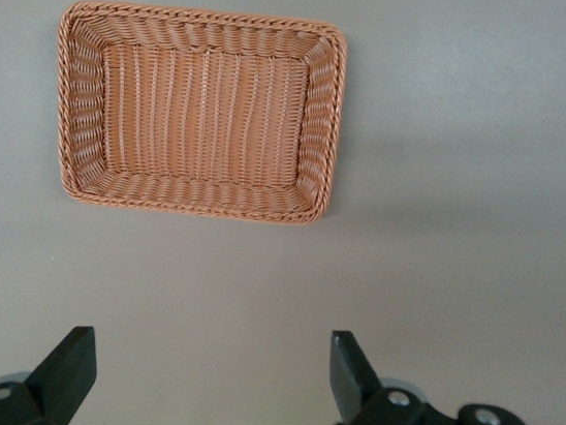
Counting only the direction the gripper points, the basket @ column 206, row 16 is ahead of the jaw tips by 32.3 cm.
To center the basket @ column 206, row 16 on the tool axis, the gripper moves 2.8 cm left and 25.0 cm up.
